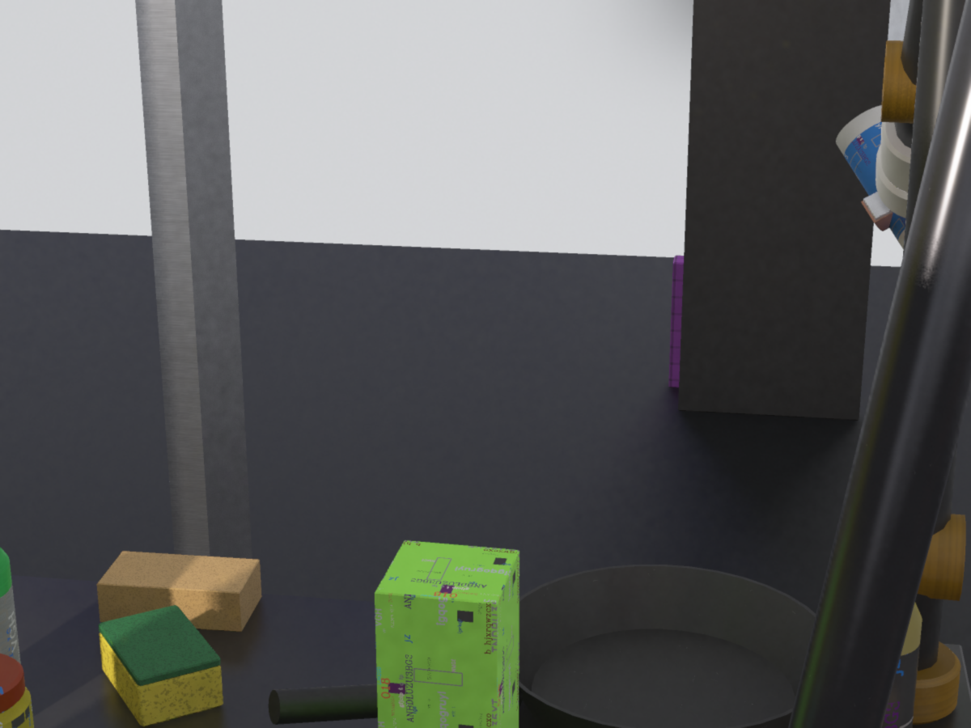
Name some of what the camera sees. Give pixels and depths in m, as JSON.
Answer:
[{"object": "pan", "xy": [633, 653], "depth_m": 1.263}]

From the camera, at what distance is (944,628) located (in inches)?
126.96

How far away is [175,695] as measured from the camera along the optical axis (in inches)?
46.47

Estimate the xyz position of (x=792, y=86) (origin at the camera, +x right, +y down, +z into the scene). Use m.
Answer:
(0.714, -0.644, 3.978)

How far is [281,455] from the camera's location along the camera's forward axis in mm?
4028

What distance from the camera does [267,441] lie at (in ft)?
13.49

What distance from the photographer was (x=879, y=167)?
1.39 metres

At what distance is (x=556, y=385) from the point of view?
4469 millimetres

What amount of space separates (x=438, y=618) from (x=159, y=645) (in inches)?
13.59

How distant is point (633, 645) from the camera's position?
1.27 meters

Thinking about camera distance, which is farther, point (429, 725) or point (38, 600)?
point (38, 600)

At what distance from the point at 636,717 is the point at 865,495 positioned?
407 millimetres

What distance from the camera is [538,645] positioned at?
49.34 inches

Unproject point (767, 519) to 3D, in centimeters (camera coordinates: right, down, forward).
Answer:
(60.7, 33.5, 368.5)

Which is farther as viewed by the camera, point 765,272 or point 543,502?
point 765,272

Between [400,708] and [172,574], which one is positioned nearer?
[400,708]

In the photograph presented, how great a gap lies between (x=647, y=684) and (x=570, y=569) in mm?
2252

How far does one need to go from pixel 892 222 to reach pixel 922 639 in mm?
427
